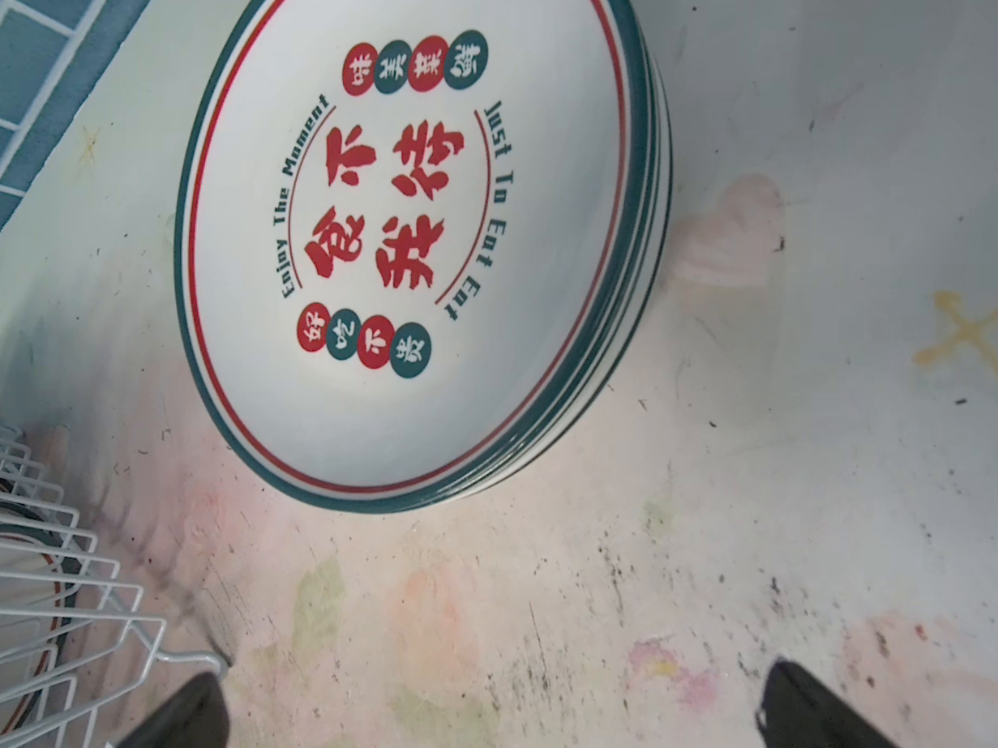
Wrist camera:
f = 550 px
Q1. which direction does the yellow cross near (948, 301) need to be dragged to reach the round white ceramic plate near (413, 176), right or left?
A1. left

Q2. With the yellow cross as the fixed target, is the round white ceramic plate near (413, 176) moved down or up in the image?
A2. down

